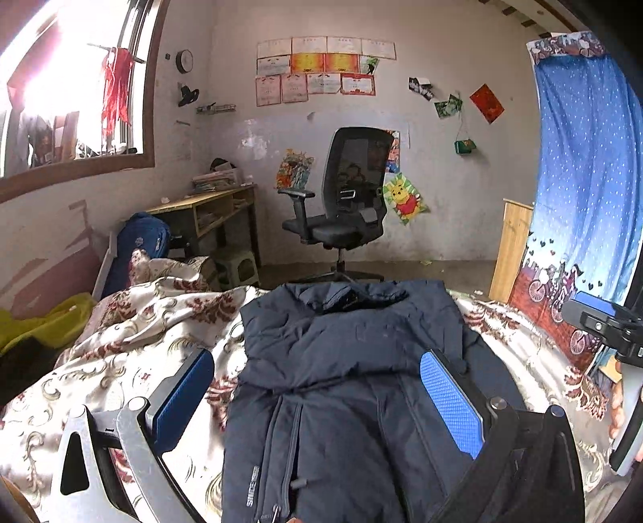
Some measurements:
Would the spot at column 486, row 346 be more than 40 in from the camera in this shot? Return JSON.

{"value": false}

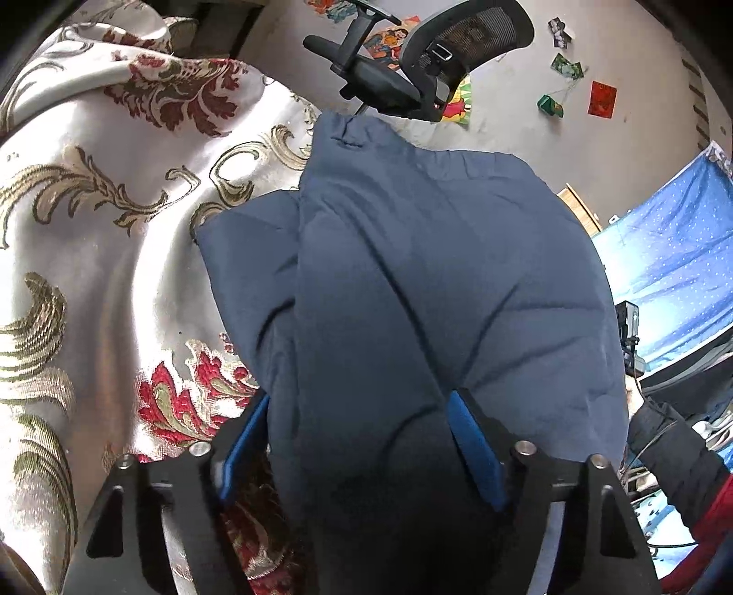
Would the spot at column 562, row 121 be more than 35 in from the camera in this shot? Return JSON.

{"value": true}

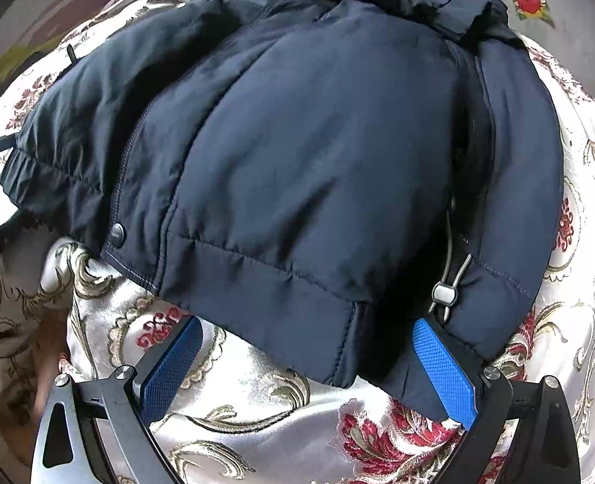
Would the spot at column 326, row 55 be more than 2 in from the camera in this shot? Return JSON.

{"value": true}

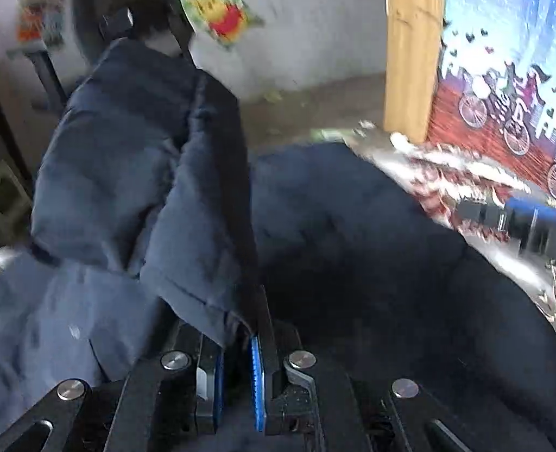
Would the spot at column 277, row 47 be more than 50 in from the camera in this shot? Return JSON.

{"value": true}

